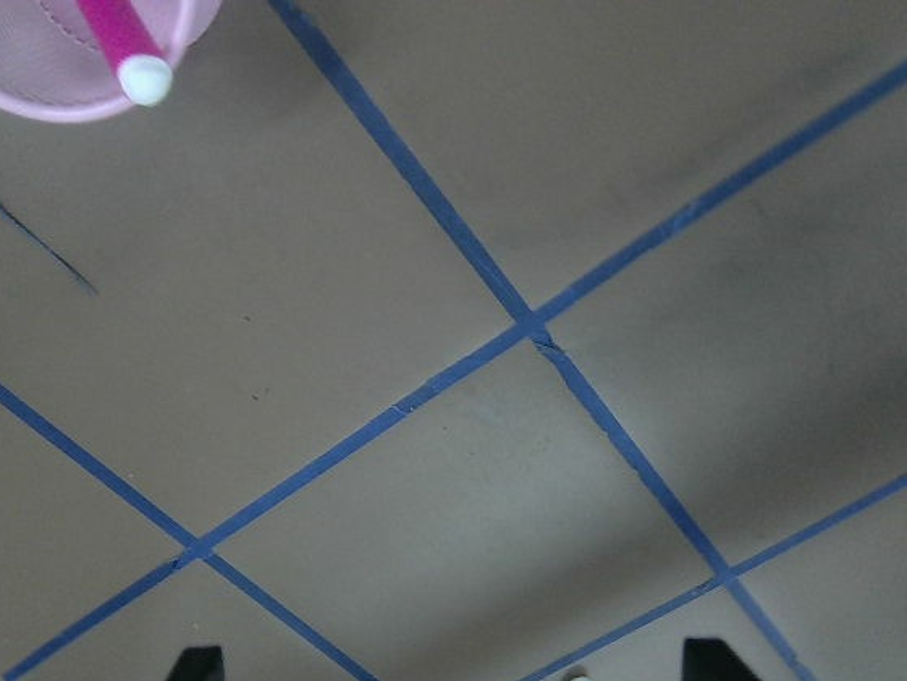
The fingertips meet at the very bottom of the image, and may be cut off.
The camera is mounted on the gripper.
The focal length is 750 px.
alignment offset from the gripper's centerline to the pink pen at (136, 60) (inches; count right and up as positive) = -3.3, 5.6
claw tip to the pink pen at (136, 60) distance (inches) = 7.1
